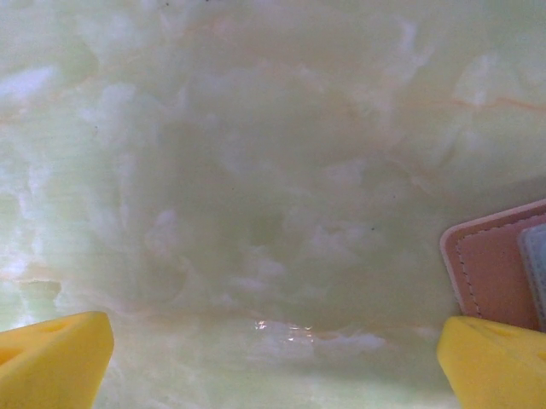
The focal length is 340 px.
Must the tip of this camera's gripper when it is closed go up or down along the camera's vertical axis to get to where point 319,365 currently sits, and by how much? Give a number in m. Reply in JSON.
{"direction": "down", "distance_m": 0.019}

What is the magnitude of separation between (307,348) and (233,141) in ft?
0.21

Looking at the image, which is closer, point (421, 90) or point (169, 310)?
point (421, 90)

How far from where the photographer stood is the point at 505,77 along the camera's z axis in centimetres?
7.9

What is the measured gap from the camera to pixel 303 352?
0.327 feet

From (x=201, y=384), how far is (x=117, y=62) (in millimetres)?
101

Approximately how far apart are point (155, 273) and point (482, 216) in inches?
3.67

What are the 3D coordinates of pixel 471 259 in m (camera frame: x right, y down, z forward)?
(0.052, 0.015, 0.087)

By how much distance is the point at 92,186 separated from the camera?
0.331 feet

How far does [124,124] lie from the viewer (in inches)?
3.77

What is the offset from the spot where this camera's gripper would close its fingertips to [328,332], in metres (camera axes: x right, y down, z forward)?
(0.015, 0.008, 0.002)

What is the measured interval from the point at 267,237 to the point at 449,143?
53mm

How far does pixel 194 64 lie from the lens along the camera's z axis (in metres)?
0.09

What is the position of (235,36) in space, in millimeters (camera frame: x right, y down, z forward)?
(-10, -44, 87)

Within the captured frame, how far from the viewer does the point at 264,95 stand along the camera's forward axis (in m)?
0.09

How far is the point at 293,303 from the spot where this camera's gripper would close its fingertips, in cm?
0.5

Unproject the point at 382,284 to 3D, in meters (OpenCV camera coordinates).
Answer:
(0.030, 0.022, 0.092)

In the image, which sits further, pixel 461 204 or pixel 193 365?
pixel 193 365

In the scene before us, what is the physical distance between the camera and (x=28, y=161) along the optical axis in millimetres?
103

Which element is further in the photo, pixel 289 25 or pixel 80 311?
pixel 80 311

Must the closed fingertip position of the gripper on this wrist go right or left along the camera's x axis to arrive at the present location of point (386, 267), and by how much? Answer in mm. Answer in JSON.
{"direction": "right", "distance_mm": 30}

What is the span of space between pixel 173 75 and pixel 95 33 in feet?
0.08

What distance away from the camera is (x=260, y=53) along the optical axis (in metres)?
0.09

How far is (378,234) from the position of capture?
3.55 inches

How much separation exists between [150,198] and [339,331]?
0.221 ft
